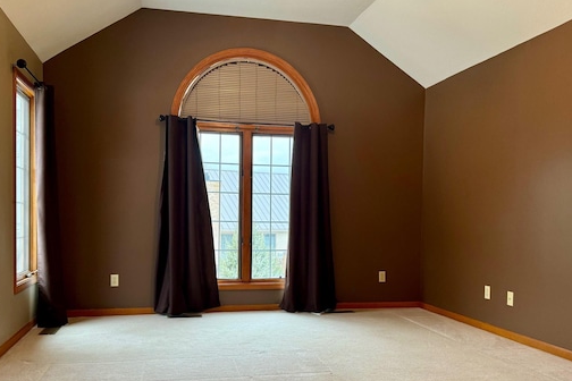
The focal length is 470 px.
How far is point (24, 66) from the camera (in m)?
3.383
